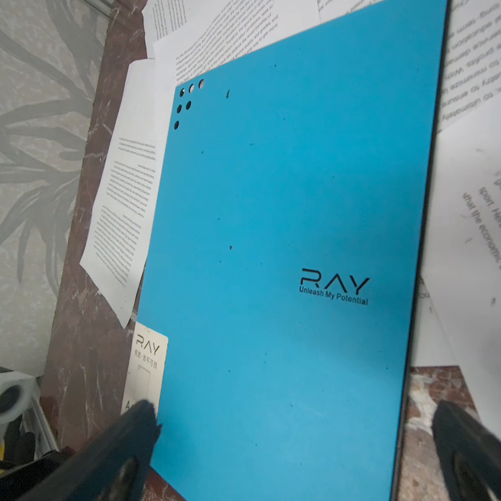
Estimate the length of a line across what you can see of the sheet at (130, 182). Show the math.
Physical size ≈ 26.1 cm
Opposite edges: (104, 296), (154, 84)
Size in pixels = √((154 - 104)² + (296 - 84)²) = 218 px
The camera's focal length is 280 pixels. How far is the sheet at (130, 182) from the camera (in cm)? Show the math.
Distance = focal length × physical size / size in pixels = 280 × 26.1 / 218 = 33.5 cm
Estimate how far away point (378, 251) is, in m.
0.143
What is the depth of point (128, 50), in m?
0.436
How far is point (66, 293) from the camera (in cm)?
48.1
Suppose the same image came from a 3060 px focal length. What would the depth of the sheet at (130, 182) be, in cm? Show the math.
Distance = focal length × physical size / size in pixels = 3060 × 26.1 / 218 = 366.4 cm
